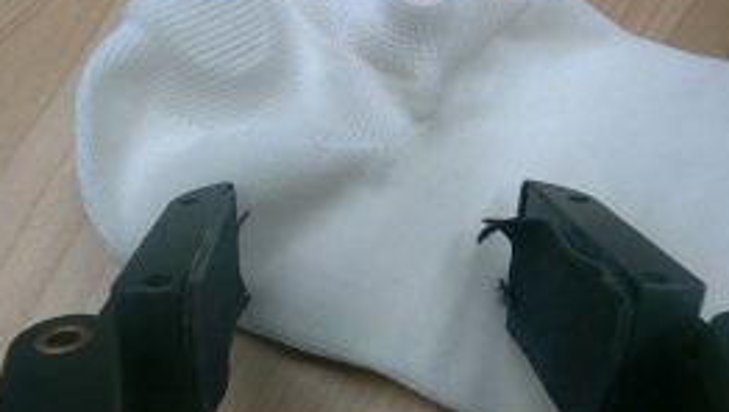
[request] the depth at the point at (249, 18)? Reply in plain English.
[reply] It's about 4.5 in away.
[request] How far does the point at (173, 299) lie from the point of view of this shot? Reply in plain English.
[reply] It's roughly 2.6 in from the lens.
[request] From where this photo was taken, how far away is the point at (463, 34)? Reply in plain English.
[reply] The camera is 4.5 in from the point at (463, 34).
